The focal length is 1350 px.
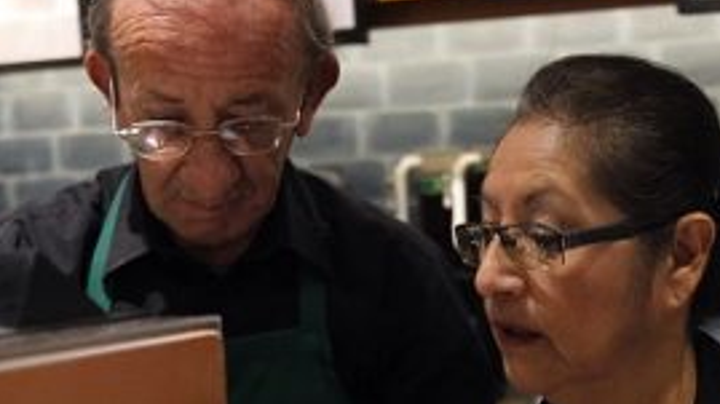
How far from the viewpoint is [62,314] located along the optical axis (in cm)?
78

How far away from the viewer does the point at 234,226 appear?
1.59 metres

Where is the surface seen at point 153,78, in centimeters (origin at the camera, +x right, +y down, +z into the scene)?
(-22, -13, 148)

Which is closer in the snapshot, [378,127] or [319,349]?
[319,349]

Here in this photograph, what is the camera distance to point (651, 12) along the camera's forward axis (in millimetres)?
3499

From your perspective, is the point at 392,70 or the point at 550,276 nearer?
the point at 550,276

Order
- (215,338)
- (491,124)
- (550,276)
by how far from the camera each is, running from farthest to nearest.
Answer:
(491,124) > (550,276) > (215,338)

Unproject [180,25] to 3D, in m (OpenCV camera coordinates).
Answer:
(-0.19, -0.18, 1.46)

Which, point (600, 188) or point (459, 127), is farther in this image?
point (459, 127)

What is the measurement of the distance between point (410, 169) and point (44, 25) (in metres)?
1.00

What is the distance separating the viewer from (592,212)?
4.71 feet

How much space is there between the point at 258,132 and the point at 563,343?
1.31ft

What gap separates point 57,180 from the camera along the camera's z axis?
14.2 feet

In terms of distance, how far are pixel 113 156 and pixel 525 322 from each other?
116 inches

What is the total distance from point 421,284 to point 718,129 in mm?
412

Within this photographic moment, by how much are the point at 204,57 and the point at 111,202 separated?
376 millimetres

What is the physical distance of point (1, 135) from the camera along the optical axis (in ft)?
14.5

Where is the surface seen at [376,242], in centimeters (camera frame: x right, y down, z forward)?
(2, 5, 168)

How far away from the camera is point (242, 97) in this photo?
57.9 inches

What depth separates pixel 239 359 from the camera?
1.61 meters

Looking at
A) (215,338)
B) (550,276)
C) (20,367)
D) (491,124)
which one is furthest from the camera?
(491,124)

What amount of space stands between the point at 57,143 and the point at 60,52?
0.79 meters

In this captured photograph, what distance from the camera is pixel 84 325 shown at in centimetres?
76
